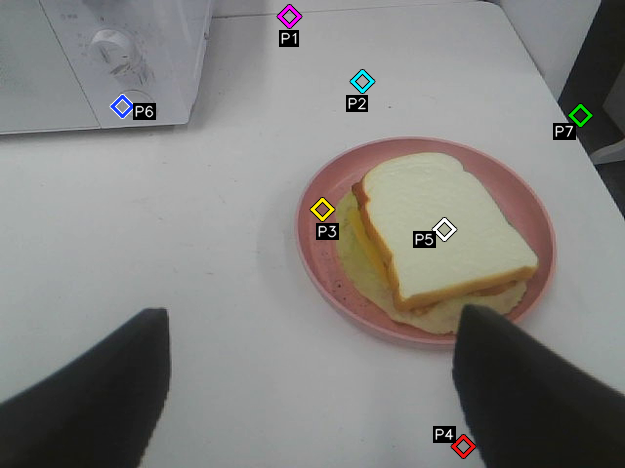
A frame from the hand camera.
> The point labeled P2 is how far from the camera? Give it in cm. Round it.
58 cm
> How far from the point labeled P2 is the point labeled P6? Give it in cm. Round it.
27 cm
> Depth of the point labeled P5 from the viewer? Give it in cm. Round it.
37 cm
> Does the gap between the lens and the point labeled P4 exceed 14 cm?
yes
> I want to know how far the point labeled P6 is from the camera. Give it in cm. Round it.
50 cm
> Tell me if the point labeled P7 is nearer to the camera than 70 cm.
no
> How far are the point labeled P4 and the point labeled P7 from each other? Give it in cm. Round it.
153 cm
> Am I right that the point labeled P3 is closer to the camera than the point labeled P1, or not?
yes
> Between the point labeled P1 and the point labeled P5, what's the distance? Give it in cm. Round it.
44 cm
